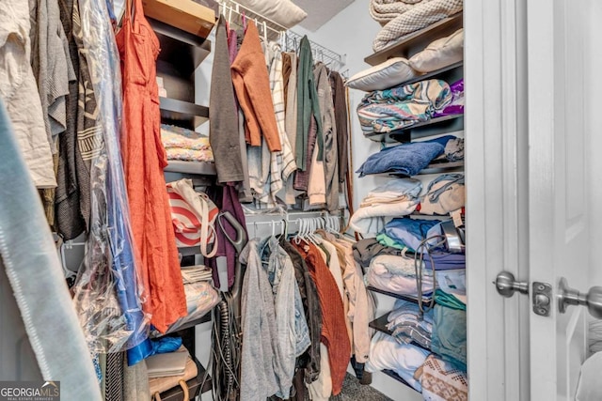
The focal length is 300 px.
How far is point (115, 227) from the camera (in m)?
0.83
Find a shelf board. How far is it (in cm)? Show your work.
Location: (417, 40)
Edges: (368, 63), (462, 19)
Apparent size = sqrt((462 - 368)^2 + (63 - 19)^2) = 104 px
Physical size: about 38.3 cm
Distance = focal length * physical size / apparent size = 300 * 38.3 / 104 = 110.5 cm
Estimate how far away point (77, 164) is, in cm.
80.9
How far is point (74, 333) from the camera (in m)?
0.36
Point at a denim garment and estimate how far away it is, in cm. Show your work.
Location: (286, 312)
Edges: (275, 237), (288, 396)
Apparent size = sqrt((288 - 275)^2 + (396 - 237)^2) = 160 px
Physical size: about 65.4 cm
Distance = focal length * physical size / apparent size = 300 * 65.4 / 160 = 122.6 cm
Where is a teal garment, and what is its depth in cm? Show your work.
Location: (307, 106)
Edges: (306, 36), (307, 169)
Apparent size = sqrt((307 - 306)^2 + (169 - 36)^2) = 133 px
Physical size: about 61.4 cm
Distance = focal length * physical size / apparent size = 300 * 61.4 / 133 = 138.5 cm
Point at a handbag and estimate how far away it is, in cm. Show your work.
Location: (193, 217)
Edges: (178, 180), (209, 256)
Apparent size = sqrt((209 - 178)^2 + (256 - 180)^2) = 82 px
Physical size: about 28.9 cm
Distance = focal length * physical size / apparent size = 300 * 28.9 / 82 = 105.7 cm
